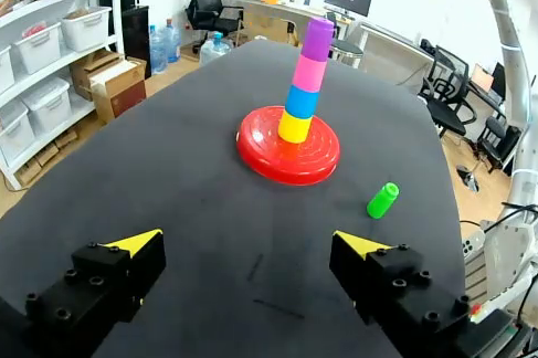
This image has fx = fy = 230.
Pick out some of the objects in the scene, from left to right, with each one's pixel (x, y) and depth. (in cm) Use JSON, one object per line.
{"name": "cardboard box", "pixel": [82, 70], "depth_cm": 123.9}
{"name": "white plastic bin", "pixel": [83, 33], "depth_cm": 100.7}
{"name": "cardboard box", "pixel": [118, 87], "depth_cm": 130.1}
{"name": "red round plate", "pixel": [260, 146], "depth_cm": 34.9}
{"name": "black office chair", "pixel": [339, 48], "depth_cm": 158.7}
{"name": "green plastic cup", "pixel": [383, 200], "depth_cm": 27.9}
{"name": "black office chair", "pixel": [444, 90], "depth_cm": 173.7}

